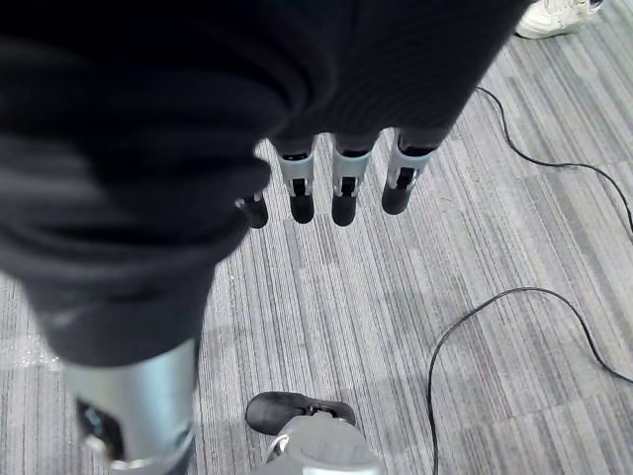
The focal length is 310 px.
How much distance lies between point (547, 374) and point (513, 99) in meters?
0.648

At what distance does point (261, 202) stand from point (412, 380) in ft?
1.735

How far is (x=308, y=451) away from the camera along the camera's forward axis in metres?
0.253

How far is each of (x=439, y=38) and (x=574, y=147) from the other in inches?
37.30

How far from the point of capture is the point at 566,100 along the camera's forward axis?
2.570 ft

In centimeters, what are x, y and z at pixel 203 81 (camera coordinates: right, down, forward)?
(-1.4, -2.5, 4.5)

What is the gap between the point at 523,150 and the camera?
0.734 metres

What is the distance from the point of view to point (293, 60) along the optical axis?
51 mm

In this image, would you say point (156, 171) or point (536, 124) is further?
point (536, 124)

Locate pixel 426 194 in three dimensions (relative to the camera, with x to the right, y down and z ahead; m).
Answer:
(0.275, -0.128, 0.685)

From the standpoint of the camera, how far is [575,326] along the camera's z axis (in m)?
0.601

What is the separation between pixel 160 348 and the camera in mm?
62

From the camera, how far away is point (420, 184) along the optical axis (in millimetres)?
692

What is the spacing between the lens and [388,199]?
182 mm

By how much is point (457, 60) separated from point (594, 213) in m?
0.873

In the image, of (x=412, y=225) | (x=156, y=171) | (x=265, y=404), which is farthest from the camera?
(x=412, y=225)

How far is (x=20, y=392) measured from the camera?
0.531 meters

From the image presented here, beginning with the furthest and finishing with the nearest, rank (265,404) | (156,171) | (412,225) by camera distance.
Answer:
(412,225), (265,404), (156,171)

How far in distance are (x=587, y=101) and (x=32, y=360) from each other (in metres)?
1.349

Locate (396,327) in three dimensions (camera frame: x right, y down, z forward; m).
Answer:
(0.180, 0.141, 0.595)

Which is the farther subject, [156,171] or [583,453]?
[583,453]

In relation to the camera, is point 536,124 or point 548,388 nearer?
point 548,388

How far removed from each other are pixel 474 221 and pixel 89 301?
0.745 m
